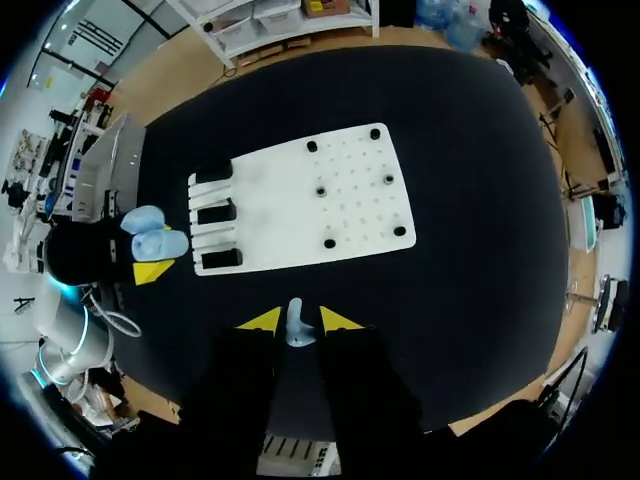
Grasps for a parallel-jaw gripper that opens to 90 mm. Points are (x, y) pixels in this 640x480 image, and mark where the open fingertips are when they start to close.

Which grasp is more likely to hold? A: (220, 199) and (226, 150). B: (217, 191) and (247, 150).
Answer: A

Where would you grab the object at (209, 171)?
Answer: [[218, 195], [222, 155]]

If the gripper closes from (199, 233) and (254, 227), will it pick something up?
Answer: No

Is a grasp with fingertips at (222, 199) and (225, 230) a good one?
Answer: Yes

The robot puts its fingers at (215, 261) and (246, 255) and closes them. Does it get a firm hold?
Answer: No

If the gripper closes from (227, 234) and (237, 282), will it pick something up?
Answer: Yes

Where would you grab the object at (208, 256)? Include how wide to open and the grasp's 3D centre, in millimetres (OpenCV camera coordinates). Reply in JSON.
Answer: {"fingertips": [[224, 242], [229, 274]], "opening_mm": 41, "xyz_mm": [-105, 33, 260]}

